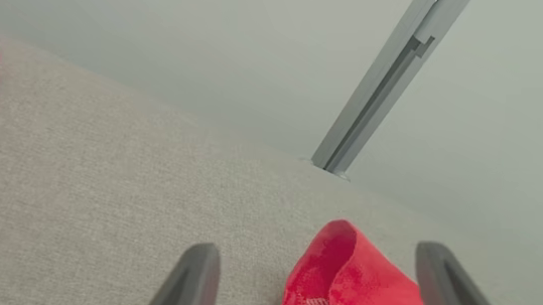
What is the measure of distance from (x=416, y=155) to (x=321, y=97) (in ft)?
0.658

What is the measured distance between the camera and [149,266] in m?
0.274

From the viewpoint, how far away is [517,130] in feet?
2.614

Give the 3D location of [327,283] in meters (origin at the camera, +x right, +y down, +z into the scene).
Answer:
(0.031, 0.072, 0.267)

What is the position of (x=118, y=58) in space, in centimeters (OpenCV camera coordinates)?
(-20.2, -12.4, 69.5)

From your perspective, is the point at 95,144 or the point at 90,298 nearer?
the point at 90,298

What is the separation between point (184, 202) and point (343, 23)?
44.3 cm

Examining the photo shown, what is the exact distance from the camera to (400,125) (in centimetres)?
78.9

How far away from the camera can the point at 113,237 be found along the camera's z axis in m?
0.281

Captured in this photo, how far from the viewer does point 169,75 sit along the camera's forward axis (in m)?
0.712

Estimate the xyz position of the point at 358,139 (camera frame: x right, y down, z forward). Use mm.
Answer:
(139, -20, 793)

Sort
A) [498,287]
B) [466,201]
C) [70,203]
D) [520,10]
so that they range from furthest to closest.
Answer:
1. [466,201]
2. [520,10]
3. [498,287]
4. [70,203]

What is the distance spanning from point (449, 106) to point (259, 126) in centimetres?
30.3

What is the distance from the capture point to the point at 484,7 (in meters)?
0.704

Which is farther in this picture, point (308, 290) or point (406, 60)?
point (406, 60)

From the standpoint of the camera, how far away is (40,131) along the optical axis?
0.332m

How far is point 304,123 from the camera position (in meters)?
0.770

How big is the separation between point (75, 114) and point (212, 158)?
4.12 inches

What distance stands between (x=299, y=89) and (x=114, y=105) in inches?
14.60

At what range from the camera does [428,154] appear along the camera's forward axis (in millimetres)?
815

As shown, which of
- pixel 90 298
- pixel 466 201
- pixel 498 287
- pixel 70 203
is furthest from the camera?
pixel 466 201

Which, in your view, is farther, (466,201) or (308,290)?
(466,201)

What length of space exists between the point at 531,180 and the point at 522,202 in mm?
47
